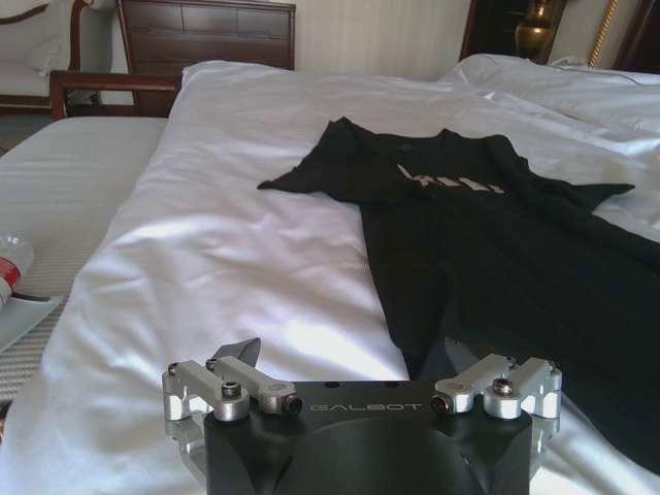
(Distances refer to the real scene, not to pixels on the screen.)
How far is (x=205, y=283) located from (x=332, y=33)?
3518mm

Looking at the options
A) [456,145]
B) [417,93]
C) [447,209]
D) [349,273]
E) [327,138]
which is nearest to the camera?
[349,273]

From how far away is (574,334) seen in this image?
318 mm

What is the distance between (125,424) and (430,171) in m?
0.56

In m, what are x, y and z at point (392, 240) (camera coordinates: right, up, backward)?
(0.061, 0.012, -0.411)

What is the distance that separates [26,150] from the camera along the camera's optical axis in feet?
3.71

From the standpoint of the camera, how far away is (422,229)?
43.9 cm

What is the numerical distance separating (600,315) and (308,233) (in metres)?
0.28

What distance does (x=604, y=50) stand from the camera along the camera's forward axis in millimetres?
2167

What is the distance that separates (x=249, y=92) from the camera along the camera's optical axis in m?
1.10

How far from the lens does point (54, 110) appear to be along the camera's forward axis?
1476 millimetres

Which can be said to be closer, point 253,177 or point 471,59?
point 253,177

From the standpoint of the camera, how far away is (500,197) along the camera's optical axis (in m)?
0.56

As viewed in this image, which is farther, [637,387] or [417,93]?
[417,93]

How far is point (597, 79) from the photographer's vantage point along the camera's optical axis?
3.812 ft

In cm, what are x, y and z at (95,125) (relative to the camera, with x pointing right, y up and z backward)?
(-80.7, 43.5, -137.3)

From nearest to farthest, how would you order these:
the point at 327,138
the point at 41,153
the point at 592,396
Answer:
the point at 592,396, the point at 327,138, the point at 41,153

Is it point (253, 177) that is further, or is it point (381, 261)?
point (253, 177)

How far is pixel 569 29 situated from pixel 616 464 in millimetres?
2911

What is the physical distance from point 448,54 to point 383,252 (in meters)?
3.80

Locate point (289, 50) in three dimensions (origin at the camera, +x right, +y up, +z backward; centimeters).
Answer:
(-30.9, 146.3, -291.5)

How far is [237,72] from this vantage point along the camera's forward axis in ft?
4.54

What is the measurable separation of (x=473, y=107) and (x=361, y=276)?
89.0 cm
